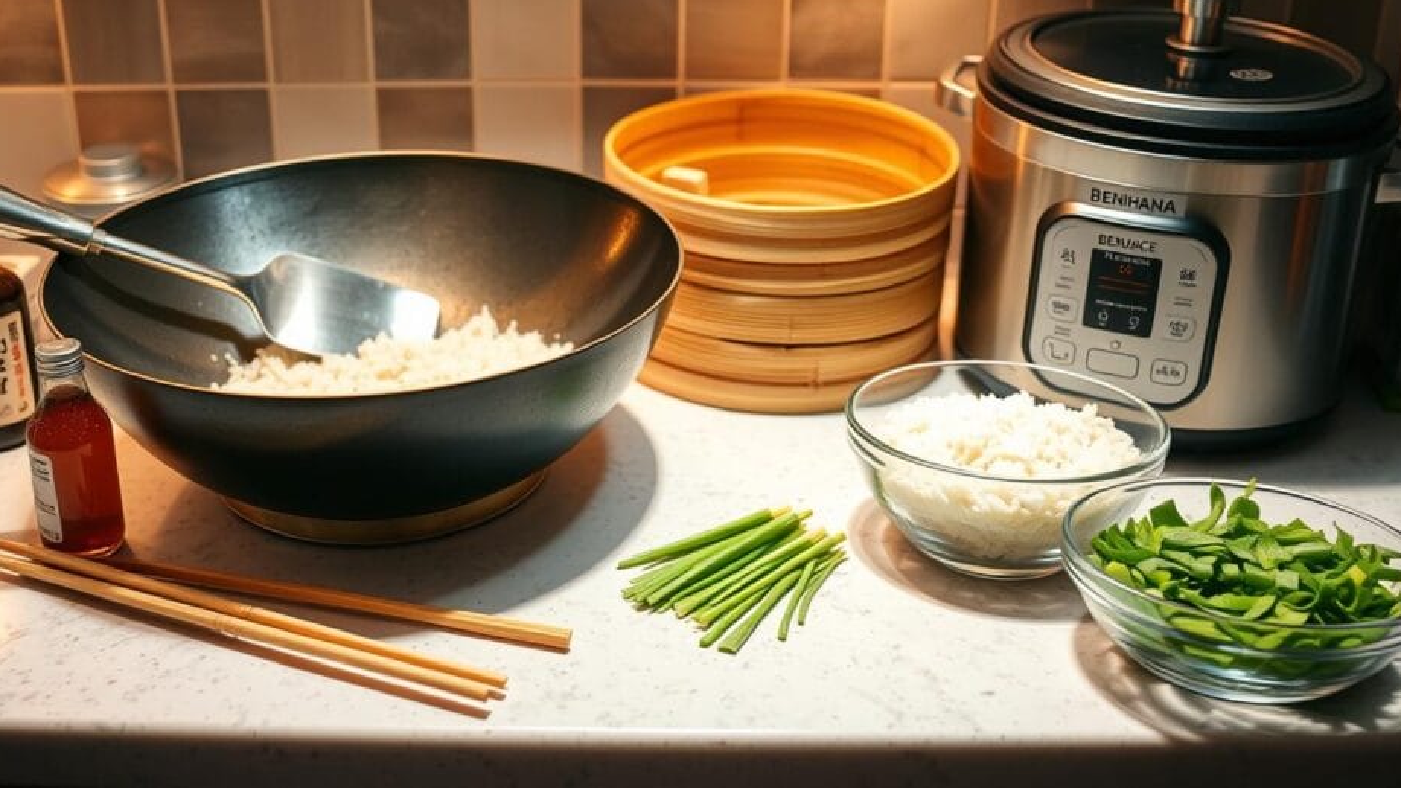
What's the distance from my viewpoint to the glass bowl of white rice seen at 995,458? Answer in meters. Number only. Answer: 1.175
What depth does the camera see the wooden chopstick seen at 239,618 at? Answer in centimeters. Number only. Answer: 111.9
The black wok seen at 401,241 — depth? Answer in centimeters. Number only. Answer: 136.7
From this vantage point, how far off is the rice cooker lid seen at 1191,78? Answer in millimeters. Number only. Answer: 1223
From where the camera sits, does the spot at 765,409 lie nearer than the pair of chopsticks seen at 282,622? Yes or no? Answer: no
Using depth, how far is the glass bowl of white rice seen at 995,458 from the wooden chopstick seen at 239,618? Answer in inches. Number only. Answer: 15.0
